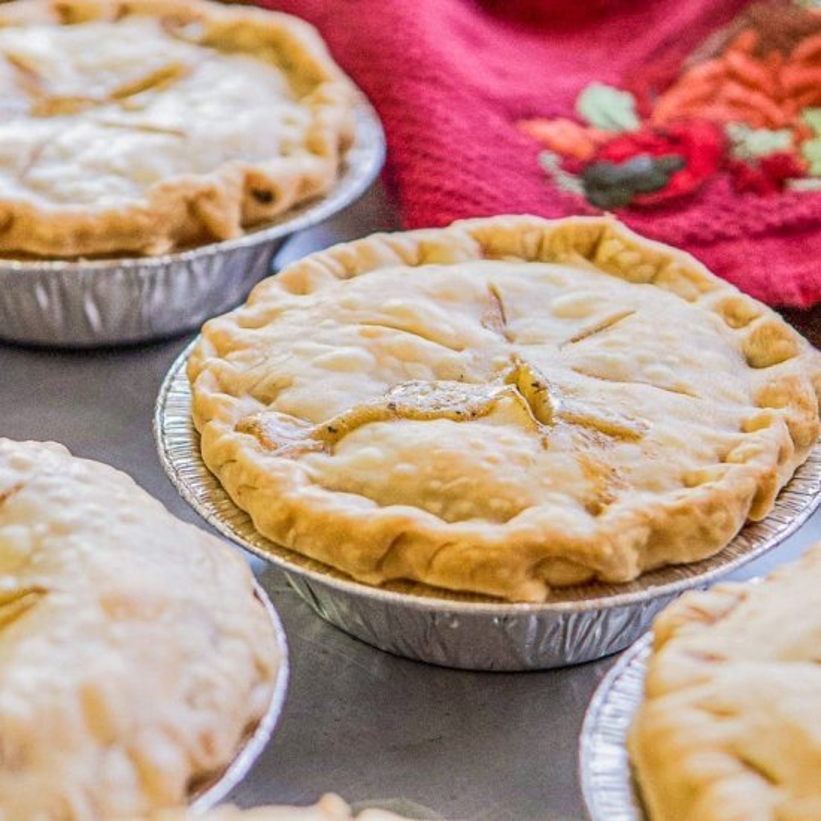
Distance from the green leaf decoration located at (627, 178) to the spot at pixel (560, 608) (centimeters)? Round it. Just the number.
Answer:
29
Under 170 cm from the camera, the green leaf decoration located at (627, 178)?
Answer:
yes
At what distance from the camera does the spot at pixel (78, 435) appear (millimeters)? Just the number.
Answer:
680
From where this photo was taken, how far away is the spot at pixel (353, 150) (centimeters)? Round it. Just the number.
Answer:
78
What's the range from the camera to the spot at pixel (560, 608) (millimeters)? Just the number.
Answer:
541
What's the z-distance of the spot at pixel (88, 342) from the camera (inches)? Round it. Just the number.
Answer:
28
